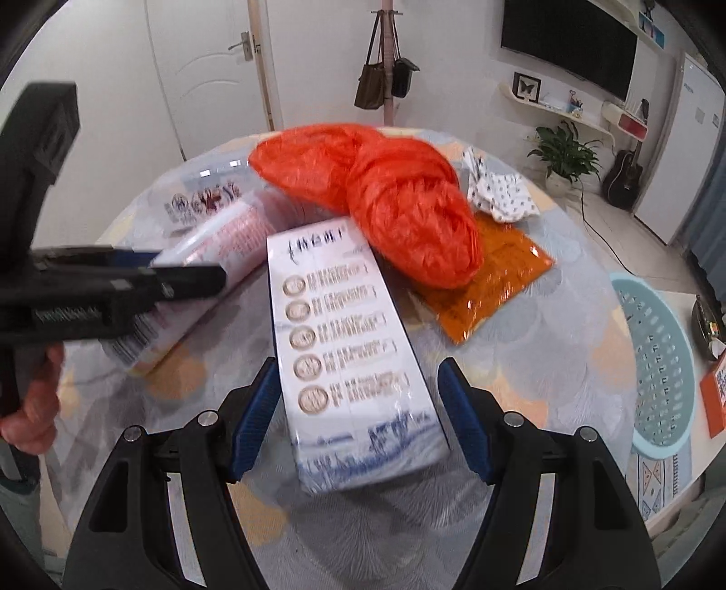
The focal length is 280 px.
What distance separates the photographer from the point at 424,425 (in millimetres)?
91

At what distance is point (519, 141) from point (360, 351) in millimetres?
1986

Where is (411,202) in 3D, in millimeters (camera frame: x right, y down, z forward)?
(24, -45, 131)

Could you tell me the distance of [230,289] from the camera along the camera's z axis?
17.8 cm

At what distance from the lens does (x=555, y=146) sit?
1.267 meters

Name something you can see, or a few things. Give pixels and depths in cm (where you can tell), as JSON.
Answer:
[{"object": "orange foil packet", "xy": [490, 282], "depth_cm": 16.0}, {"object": "crumpled white patterned wrapper", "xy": [499, 191], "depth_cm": 20.8}, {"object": "orange plastic bag", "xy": [381, 200], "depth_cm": 13.1}, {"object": "light blue perforated basket", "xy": [658, 359]}]

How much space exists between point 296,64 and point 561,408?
1791mm

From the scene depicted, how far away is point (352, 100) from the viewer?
134.8 cm

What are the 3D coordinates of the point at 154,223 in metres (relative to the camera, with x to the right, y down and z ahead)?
(-0.231, -0.079, 0.240)

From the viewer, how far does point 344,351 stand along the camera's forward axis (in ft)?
0.362

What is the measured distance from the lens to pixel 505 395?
0.127 m

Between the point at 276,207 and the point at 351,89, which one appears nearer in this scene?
the point at 276,207

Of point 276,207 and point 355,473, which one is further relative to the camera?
point 276,207

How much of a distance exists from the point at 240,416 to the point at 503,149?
2.011m

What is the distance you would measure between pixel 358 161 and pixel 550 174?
194.3cm

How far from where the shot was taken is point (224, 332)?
0.160m

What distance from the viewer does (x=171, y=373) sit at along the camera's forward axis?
14.4 cm
